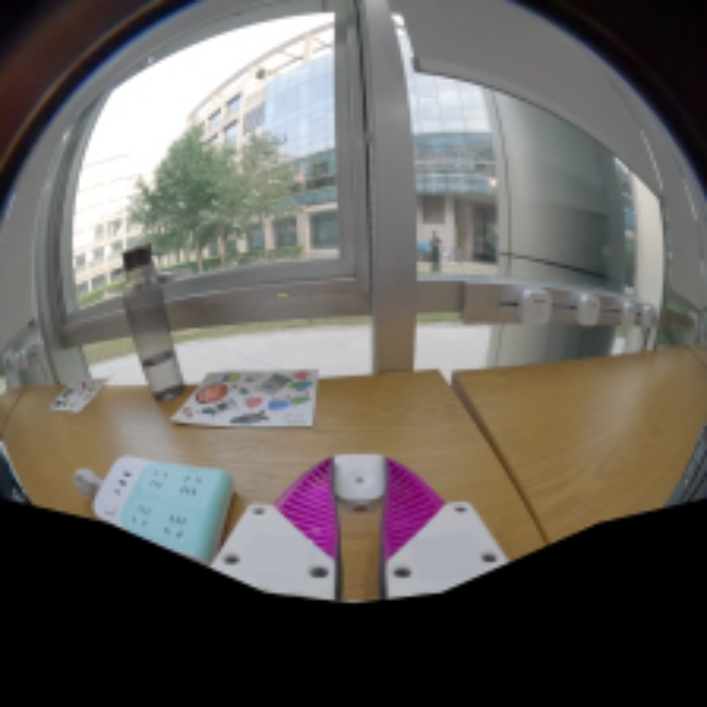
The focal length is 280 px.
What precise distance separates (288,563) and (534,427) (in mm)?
340

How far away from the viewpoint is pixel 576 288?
462mm

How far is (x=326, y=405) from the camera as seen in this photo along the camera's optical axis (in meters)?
0.372

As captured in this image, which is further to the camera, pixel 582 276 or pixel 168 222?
pixel 582 276

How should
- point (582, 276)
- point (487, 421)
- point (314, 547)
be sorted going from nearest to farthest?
point (314, 547), point (487, 421), point (582, 276)

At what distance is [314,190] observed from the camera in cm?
42.6

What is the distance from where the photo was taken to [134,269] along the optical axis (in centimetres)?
29.7

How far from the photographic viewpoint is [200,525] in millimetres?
160

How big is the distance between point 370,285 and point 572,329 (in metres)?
0.916

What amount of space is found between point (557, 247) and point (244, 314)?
1219 mm

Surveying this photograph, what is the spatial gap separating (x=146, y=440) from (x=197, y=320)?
0.798 ft

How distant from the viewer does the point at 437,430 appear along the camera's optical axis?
312 millimetres

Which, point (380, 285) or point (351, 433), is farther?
point (380, 285)

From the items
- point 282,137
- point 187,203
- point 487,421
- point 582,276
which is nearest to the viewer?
point 487,421

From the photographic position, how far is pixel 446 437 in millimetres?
300

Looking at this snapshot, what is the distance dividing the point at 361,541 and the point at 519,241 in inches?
56.90

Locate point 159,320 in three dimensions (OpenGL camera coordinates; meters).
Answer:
(-0.299, 0.050, -0.345)

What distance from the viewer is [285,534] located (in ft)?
0.257

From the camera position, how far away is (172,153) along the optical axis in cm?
35.4

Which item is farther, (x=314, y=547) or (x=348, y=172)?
(x=348, y=172)

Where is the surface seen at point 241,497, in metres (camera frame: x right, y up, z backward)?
(-0.110, -0.141, -0.227)

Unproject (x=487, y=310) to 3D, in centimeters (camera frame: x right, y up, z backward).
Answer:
(25.1, 7.8, -47.3)

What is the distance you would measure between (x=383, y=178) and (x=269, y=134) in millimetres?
258
